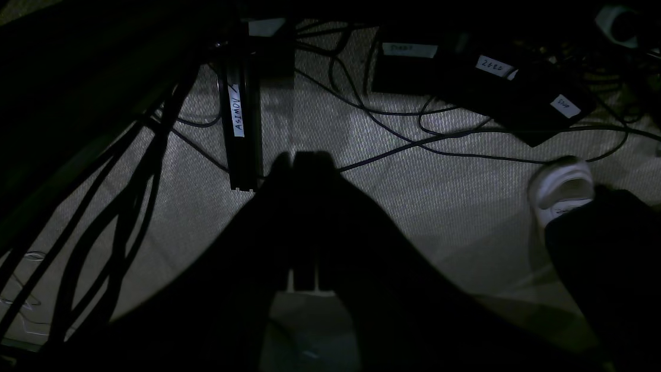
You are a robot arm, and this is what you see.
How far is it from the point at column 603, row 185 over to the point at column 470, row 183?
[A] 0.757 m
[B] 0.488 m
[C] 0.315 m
C

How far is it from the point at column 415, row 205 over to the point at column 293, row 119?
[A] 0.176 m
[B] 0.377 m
B

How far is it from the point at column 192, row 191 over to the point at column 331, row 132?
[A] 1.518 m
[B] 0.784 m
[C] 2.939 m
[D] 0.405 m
D

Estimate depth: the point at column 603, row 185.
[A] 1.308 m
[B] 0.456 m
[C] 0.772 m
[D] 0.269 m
C

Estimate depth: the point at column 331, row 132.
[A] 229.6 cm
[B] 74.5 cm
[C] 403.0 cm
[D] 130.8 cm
B

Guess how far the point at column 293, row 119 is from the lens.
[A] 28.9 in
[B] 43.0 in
A

